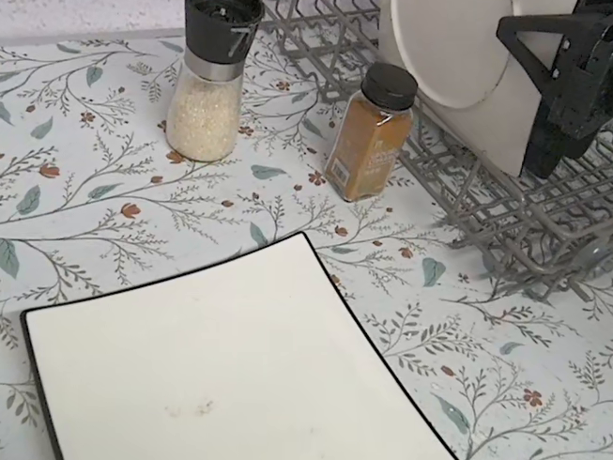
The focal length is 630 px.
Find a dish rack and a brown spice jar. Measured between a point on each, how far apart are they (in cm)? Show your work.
Dish rack: at (537, 214), depth ≈ 51.1 cm
Brown spice jar: at (375, 124), depth ≈ 50.2 cm
Difference in the image plane ≈ 15.0 cm
Depth difference = 51.1 − 50.2 = 0.9 cm
Straight-line distance = √(difference in the image plane² + depth difference²) = √(15.0² + 0.9²) = 15.0 cm
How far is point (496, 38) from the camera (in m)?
0.499
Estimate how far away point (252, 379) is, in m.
0.409
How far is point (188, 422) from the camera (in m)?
0.382
